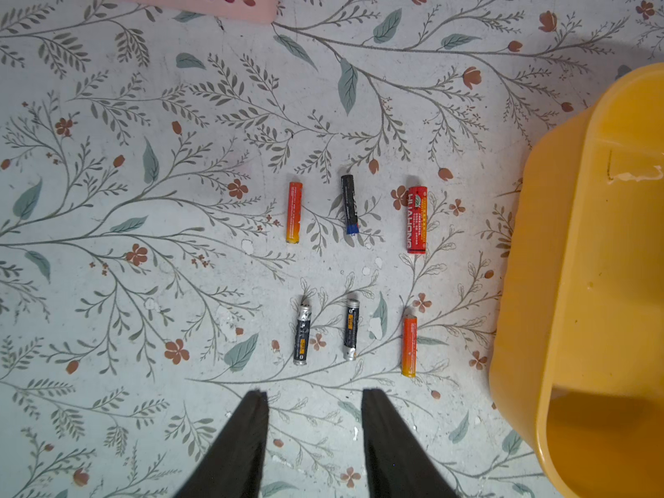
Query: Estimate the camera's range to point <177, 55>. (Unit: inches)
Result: Point <177, 55> sits about 8.3 in away.
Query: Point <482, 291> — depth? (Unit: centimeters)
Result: Point <482, 291> sits about 22.9 cm away.
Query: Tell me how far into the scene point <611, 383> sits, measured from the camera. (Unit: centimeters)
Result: Point <611, 383> sits about 22.9 cm away.
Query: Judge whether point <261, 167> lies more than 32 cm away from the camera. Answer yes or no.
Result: no
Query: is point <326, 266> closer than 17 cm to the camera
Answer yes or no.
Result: no
